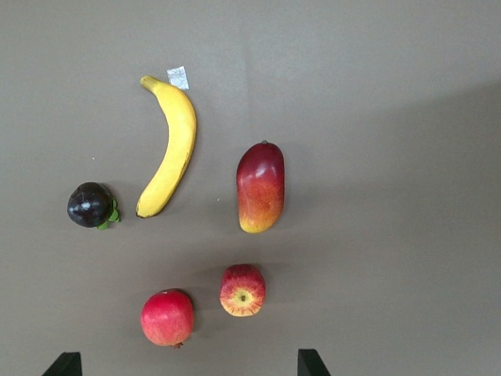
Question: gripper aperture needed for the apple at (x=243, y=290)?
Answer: 6.1 cm

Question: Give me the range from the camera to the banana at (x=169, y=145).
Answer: 47.7 cm

